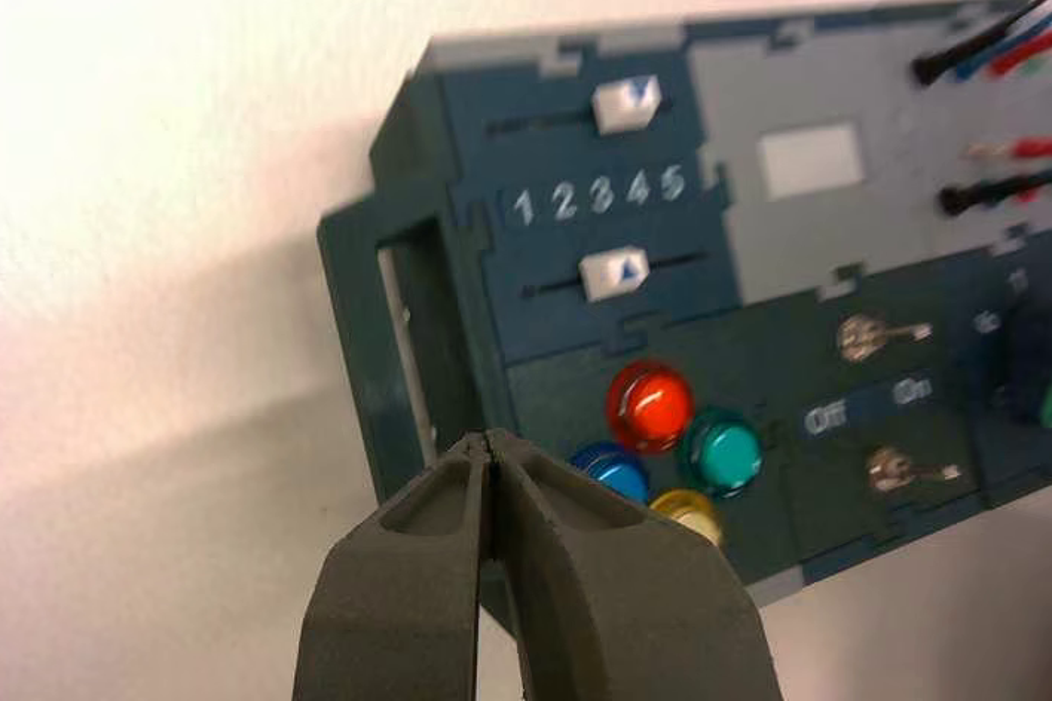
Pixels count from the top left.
(1) Across, is the top switch seen at 627,98 bigger than 0.4 inches?
Solution: yes
